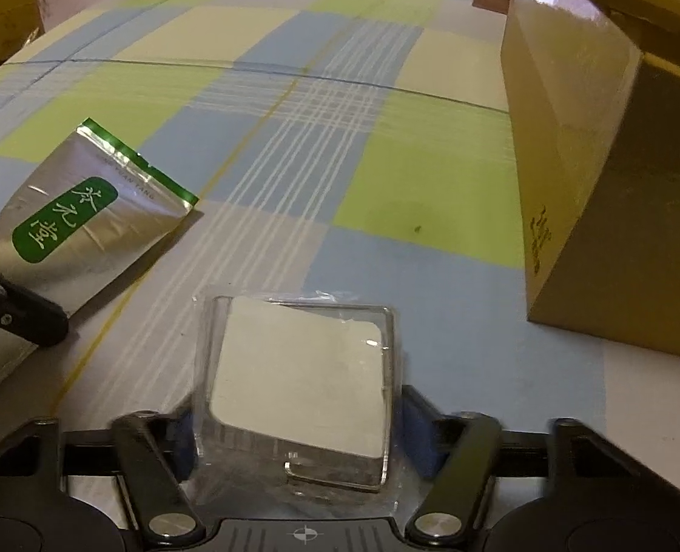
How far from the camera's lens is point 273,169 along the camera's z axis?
0.264m

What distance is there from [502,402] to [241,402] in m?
0.108

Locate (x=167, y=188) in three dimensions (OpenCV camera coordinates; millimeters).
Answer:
(-88, -46, 221)

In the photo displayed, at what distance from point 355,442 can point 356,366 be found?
0.024 meters

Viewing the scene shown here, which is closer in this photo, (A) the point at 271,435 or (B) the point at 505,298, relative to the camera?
(A) the point at 271,435

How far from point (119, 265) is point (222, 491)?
12.1 centimetres

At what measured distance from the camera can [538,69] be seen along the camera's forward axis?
0.753 ft

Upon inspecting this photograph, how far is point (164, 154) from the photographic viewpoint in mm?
272

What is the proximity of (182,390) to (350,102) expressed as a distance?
0.798 ft

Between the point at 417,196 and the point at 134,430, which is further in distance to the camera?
the point at 417,196

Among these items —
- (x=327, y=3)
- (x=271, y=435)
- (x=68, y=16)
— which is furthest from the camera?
(x=68, y=16)

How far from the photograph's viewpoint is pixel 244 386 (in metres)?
0.121

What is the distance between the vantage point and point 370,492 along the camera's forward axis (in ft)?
0.376

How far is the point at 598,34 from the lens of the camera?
0.133 meters

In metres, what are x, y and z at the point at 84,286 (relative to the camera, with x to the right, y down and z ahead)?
(-0.113, 0.004, 0.179)

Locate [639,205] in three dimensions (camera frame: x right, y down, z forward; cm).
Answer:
(10.8, -2.5, 13.6)

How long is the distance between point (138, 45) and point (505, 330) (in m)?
0.446

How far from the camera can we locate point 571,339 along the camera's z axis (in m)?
0.192

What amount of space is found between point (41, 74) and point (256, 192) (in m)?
0.345

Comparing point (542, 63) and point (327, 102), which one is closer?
point (542, 63)

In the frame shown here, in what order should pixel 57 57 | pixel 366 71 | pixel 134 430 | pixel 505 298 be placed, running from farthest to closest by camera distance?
pixel 57 57 → pixel 366 71 → pixel 505 298 → pixel 134 430

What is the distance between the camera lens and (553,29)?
198mm

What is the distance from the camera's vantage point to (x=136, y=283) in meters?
0.201
